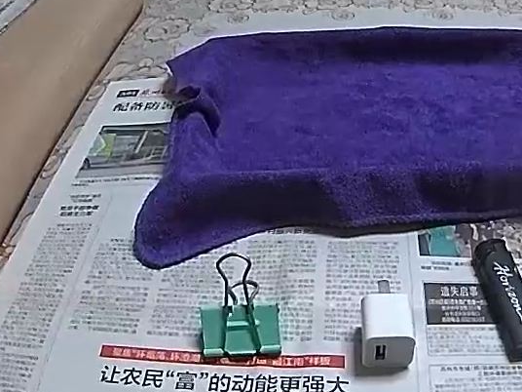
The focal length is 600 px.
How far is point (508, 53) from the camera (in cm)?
51.9
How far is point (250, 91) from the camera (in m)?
0.495
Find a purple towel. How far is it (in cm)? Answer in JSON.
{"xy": [404, 135], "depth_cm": 44.5}
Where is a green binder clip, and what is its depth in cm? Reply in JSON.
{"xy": [239, 325], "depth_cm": 30.7}
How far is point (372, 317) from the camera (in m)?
0.296
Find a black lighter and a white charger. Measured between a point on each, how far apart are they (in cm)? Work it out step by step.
Black lighter: at (508, 300), depth ≈ 32.0 cm
White charger: at (387, 334), depth ≈ 28.8 cm
Difference across the image ≈ 7.2 cm
Depth difference = 32.0 − 28.8 = 3.2 cm
Straight-line distance = √(difference across the image² + depth difference²) = √(7.2² + 3.2²) = 7.9 cm
